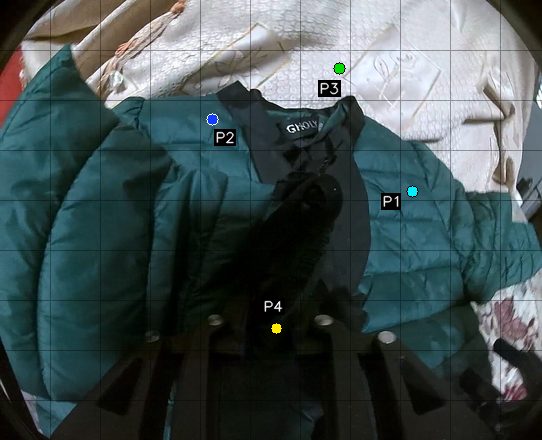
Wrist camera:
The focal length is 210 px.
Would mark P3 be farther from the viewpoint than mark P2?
yep
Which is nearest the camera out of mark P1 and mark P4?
mark P4
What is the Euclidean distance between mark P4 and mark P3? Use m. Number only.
0.302
